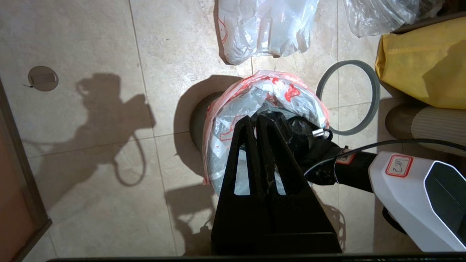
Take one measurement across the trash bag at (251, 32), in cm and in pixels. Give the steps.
True span ≈ 23.6 cm
Opposite edges: (219, 32), (310, 32)
Apparent span = 310 - 219 = 91 px
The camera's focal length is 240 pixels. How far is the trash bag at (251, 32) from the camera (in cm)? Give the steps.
Distance from the camera = focal length · true span / apparent span = 240 · 23.6 / 91 = 62.2 cm
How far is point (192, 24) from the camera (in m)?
0.647
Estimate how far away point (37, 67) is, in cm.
57.9
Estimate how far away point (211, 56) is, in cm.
67.4
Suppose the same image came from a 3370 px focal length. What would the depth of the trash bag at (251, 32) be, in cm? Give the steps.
Distance from the camera = focal length · true span / apparent span = 3370 · 23.6 / 91 = 874.0 cm
